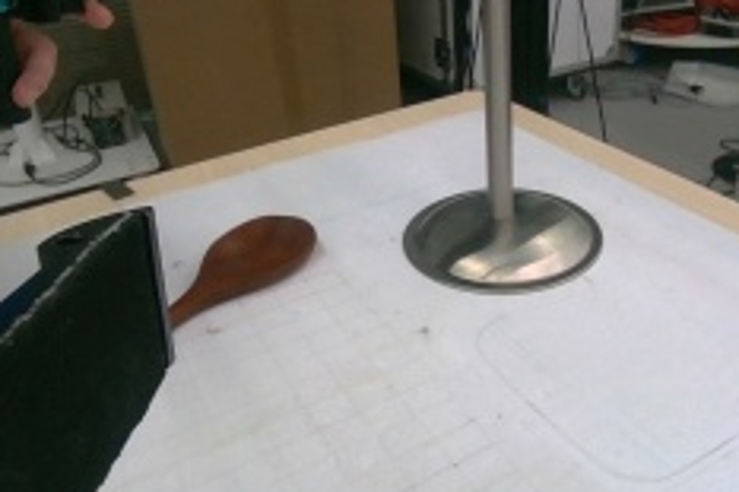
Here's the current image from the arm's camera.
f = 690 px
> Compute the real length of the dark brown wooden spoon @ (258,252).
Maybe 9.8 cm.
